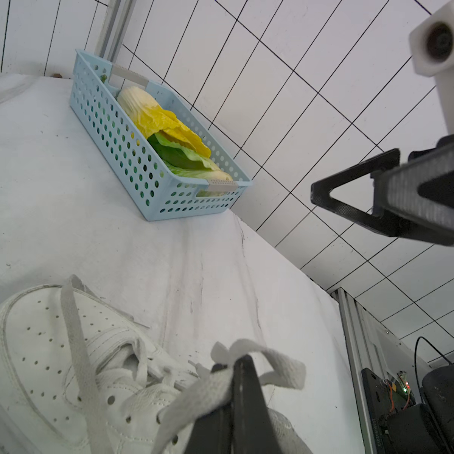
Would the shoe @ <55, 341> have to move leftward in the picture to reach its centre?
No.
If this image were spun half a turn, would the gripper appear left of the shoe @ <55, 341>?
Yes.
